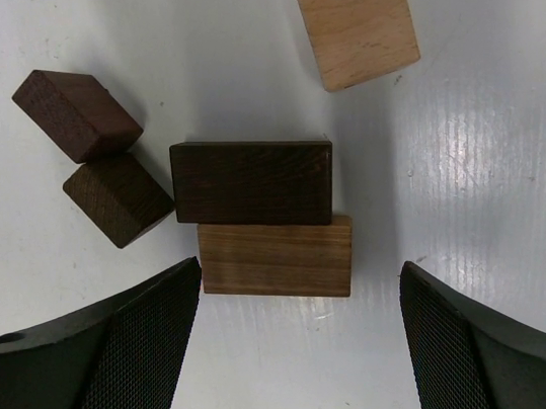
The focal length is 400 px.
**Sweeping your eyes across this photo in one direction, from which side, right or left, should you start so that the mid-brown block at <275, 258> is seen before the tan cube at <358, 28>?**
left

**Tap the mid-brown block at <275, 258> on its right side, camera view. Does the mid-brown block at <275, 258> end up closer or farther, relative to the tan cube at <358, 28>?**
farther

